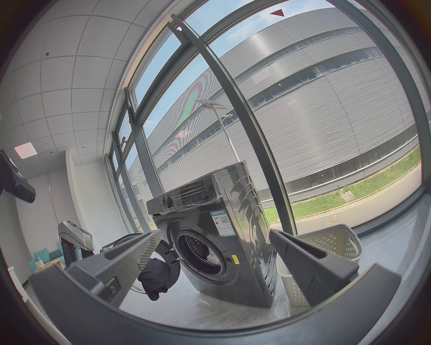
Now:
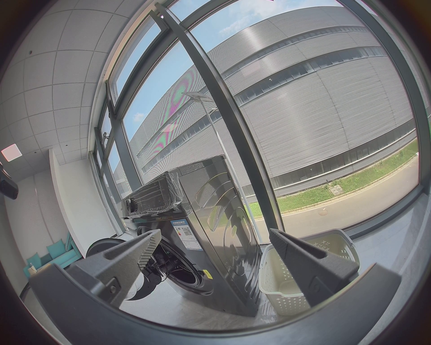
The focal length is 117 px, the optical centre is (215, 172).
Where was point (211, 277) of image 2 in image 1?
[238, 262]
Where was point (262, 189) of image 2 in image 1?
[279, 192]
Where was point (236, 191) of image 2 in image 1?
[255, 193]
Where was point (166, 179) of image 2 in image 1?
[211, 178]
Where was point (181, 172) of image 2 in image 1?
[221, 173]
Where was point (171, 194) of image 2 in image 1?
[215, 190]
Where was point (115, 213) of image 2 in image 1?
[128, 213]
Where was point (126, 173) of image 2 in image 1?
[146, 175]
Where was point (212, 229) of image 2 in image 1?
[241, 219]
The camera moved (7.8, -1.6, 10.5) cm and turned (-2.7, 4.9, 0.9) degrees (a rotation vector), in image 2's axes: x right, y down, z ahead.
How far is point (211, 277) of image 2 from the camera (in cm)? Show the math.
Match in image 1: (238, 262)
Lens distortion: too large to triangulate
Depth by eye ≈ 32.2 cm
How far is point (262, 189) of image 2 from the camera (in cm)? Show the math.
Match in image 1: (279, 192)
Lens distortion: too large to triangulate
Depth by eye ≈ 58.6 cm
